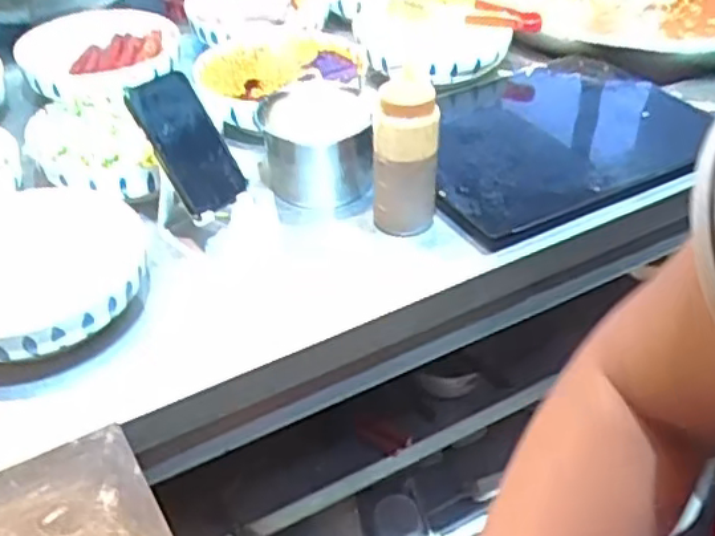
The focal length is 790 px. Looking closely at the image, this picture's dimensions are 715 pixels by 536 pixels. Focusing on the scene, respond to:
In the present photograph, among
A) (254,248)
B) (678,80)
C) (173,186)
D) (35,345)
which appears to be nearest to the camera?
(35,345)

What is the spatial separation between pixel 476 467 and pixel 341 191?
55.5 centimetres

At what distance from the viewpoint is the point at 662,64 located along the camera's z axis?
1.16 meters

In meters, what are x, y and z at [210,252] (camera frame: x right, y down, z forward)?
(-0.164, -0.017, 0.883)

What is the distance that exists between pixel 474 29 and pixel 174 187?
1.669 feet

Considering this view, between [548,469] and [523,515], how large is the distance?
0.02m

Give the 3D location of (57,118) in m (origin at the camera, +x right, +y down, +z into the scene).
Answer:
(-0.355, -0.177, 0.940)

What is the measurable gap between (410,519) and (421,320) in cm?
52.1

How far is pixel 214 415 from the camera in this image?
73.2 centimetres

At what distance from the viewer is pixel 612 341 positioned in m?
0.37

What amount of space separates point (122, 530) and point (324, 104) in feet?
1.79

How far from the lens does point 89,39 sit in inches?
44.73

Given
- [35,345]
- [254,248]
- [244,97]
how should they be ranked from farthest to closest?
[244,97] > [254,248] > [35,345]

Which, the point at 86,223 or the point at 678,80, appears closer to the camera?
the point at 86,223

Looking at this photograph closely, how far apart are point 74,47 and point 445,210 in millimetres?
596

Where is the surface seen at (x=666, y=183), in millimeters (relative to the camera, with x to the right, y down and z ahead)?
(362, -99, 933)

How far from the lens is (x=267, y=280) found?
93.3 centimetres

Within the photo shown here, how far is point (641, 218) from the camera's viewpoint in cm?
92.9

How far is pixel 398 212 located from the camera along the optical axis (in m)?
0.86

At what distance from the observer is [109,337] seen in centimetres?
75.0

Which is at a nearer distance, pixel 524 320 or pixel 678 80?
pixel 524 320

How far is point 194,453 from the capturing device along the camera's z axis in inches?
29.48
